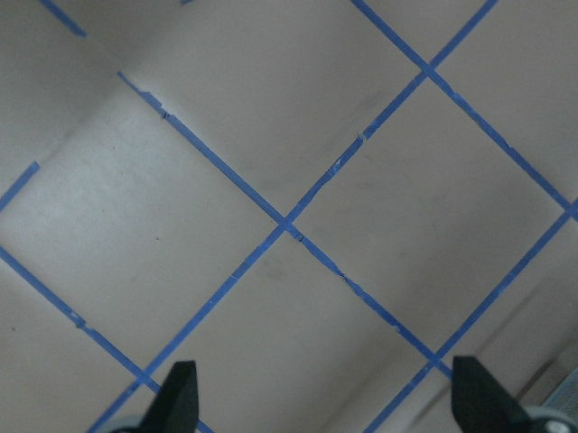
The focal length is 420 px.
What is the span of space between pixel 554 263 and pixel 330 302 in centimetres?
26.9

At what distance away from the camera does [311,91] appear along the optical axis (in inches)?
18.63

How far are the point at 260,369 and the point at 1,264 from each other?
0.315 m

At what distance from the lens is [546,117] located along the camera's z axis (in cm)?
48.5

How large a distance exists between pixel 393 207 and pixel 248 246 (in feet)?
0.563

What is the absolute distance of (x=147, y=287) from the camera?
47.6 cm

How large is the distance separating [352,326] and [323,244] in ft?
0.330

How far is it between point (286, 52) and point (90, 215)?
0.935ft

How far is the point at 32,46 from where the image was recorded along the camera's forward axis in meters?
0.460

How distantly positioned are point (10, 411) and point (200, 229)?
30.2 cm

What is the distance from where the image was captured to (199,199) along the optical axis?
474 millimetres

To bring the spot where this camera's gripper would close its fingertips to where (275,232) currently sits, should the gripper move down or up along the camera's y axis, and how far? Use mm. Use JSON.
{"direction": "up", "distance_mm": 40}

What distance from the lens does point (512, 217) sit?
48.8cm

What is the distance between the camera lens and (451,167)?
483 mm

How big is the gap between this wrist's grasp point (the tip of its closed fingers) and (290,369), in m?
0.347

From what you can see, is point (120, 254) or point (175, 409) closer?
point (175, 409)

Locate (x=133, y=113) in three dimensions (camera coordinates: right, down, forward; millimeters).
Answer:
(-175, -115, 467)

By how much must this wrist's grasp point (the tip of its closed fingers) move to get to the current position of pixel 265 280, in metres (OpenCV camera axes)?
(-0.040, 0.015, 0.320)

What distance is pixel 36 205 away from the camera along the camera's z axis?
467 millimetres

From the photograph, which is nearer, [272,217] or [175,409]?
[175,409]

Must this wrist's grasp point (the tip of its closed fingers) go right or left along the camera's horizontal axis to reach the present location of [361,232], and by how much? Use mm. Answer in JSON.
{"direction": "right", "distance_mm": 69}

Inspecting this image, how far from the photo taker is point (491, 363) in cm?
49.5

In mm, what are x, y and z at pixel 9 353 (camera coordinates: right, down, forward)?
(-319, 155, 473)

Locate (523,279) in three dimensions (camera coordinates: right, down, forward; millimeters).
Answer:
(273, 74, 492)
